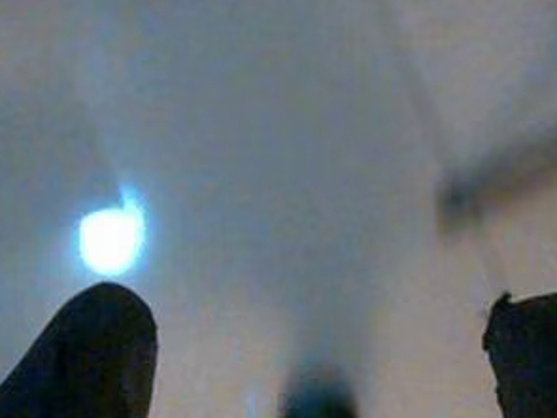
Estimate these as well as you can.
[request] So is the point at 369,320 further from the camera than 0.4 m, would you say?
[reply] Yes
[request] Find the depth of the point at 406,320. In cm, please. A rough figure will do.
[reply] Around 63 cm.
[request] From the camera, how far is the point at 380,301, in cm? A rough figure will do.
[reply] 63 cm, roughly.
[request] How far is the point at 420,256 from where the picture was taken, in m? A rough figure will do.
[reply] The camera is 0.63 m from the point at 420,256.
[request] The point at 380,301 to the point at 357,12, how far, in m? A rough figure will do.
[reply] Best guess: 0.25 m.
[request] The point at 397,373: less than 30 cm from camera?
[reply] No
